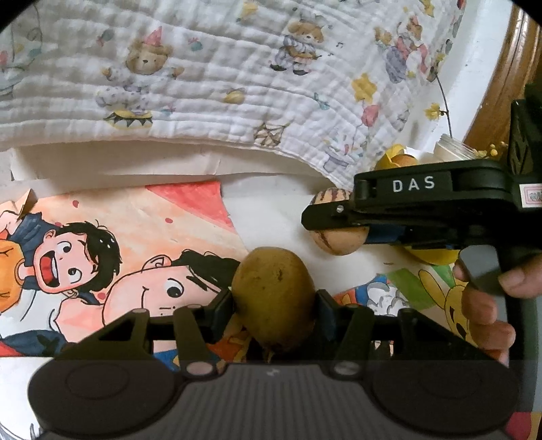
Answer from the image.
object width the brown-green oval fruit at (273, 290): 5.0 cm
